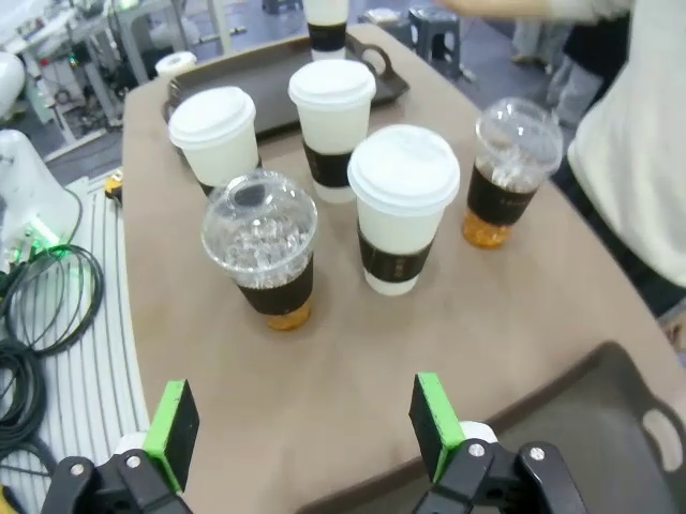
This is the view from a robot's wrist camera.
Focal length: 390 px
Compute the depth of the cup group at (402, 205) in camera coordinates. Use a full sentence.
=> From the lens, the cup group at (402, 205) is about 27.9 centimetres away.
Need the farther of the spot at pixel (113, 483) and the spot at pixel (384, 324) from the camera. Use a full sentence.
=> Comparing the spot at pixel (384, 324) and the spot at pixel (113, 483), the more distant object is the spot at pixel (384, 324).
I'd like to know which is nearer the camera: the spot at pixel (599, 161) or the spot at pixel (44, 154). Use a full sentence.
=> Out of the spot at pixel (599, 161) and the spot at pixel (44, 154), closest to the camera is the spot at pixel (599, 161).
